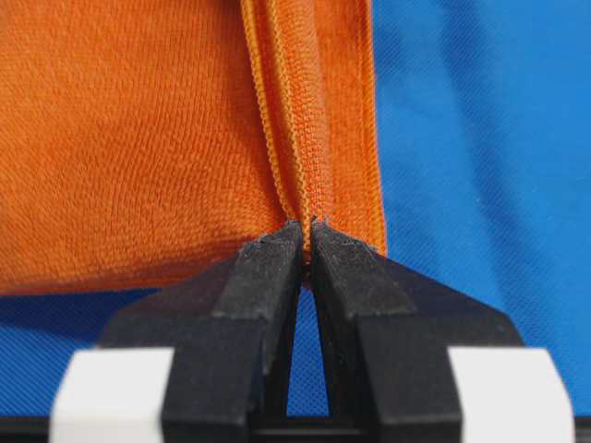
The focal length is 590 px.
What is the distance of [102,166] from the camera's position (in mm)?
189

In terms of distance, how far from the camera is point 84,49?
20.6 centimetres

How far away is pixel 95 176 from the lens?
0.188m

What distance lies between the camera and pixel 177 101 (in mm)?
195

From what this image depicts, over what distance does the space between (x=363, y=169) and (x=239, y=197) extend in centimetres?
4.3

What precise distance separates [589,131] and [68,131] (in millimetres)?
178

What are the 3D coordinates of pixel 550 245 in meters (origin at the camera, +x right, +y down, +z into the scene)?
(0.087, 0.009, 0.193)

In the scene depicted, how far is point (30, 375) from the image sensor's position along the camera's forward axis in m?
0.190

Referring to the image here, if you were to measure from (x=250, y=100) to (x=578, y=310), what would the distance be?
0.124 m

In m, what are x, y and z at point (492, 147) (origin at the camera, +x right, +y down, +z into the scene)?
(0.072, -0.025, 0.204)

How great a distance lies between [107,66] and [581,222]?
0.169 m

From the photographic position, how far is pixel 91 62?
0.668ft

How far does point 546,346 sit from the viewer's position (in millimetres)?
182

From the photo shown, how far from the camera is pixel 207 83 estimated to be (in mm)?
196

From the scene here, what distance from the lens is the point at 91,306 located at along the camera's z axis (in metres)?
0.195

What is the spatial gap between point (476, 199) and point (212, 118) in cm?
9.2

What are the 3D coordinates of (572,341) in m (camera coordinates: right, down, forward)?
(0.090, 0.039, 0.182)
